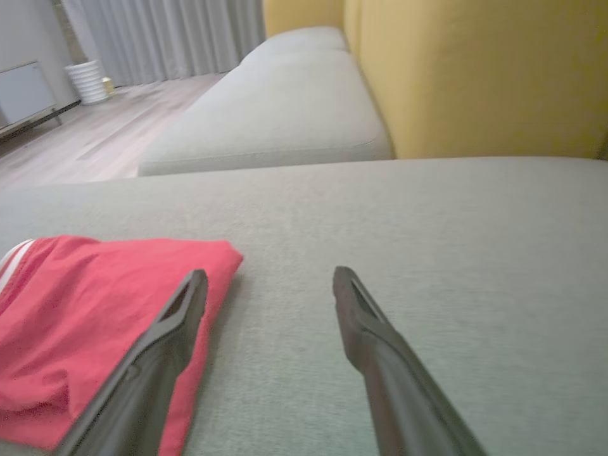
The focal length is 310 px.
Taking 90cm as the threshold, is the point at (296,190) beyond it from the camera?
no
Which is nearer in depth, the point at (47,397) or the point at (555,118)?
point at (47,397)
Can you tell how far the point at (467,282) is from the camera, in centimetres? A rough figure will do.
25
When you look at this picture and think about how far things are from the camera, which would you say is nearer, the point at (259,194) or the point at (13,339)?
point at (13,339)
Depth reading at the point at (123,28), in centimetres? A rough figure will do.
337
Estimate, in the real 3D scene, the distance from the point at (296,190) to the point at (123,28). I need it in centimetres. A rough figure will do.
420
